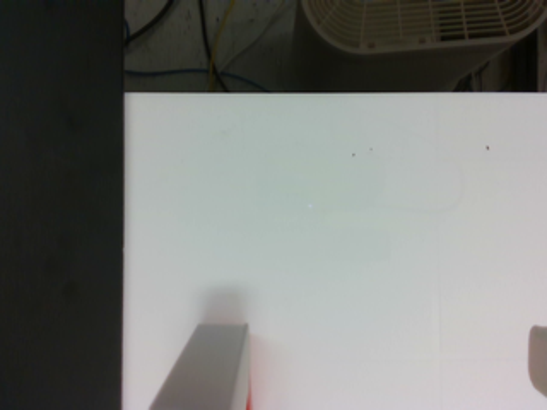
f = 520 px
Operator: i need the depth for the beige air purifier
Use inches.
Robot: 33.0 inches.
